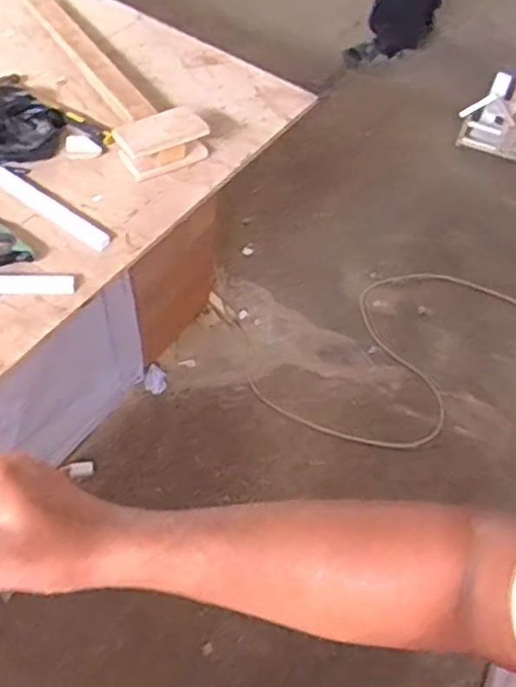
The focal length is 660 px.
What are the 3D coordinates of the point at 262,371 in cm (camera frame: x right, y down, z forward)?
(1.5, 8.7, 208.6)

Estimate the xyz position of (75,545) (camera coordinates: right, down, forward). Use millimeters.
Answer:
(-105, 116, 386)

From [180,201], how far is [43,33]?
60.0cm

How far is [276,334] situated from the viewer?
2112 mm

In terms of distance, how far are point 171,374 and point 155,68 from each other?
82.7cm

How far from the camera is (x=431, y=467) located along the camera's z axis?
1855 millimetres

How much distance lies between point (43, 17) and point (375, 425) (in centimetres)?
132.3

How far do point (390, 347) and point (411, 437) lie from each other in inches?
13.09

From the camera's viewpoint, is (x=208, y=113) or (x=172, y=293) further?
(x=172, y=293)

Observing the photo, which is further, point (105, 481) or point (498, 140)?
point (498, 140)

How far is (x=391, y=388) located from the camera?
6.759 ft

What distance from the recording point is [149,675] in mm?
1448

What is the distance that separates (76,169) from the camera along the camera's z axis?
1.271m

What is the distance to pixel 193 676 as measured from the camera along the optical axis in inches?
57.04

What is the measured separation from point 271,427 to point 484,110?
1517 millimetres

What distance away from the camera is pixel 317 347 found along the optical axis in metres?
2.115

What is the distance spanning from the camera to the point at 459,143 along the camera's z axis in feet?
8.678

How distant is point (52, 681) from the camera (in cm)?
143.3

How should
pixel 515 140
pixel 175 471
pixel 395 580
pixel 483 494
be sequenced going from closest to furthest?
pixel 395 580, pixel 483 494, pixel 175 471, pixel 515 140

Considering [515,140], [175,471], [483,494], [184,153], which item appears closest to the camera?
[184,153]

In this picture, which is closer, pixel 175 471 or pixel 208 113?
pixel 208 113

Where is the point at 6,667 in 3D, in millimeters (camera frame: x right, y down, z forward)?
(-522, 673, 1402)

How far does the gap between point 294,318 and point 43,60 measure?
104.5cm
